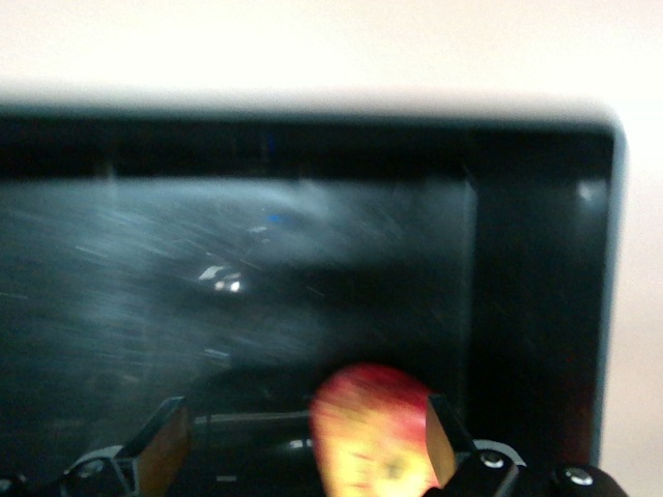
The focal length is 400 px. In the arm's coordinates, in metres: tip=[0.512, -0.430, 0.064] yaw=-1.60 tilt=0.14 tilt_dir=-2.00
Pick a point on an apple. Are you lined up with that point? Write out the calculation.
Apple: pixel (375, 429)
Where the gripper would land: (300, 341)
Gap right in the picture ≈ 0.031 m
Gap up in the picture ≈ -0.020 m
Picture right, in the arm's axes = (cos(yaw), sin(yaw)) = (cos(-1.60), sin(-1.60)) = (-0.029, -1.000)
Picture up, in the arm's axes = (-sin(yaw), cos(yaw)) = (1.000, -0.029)
Move = gap right × picture right + gap up × picture up = 0.031 × (-0.029, -1.000) + (-0.020) × (1.000, -0.029) = (-0.021, -0.030) m
Goal = tip + move = (0.512, -0.430) + (-0.021, -0.030) = (0.491, -0.460) m
Length of the move = √((-0.021)² + (-0.030)²) = 0.037 m
Lined up (within 0.02 m)? 0.037 ≥ 0.02, so no
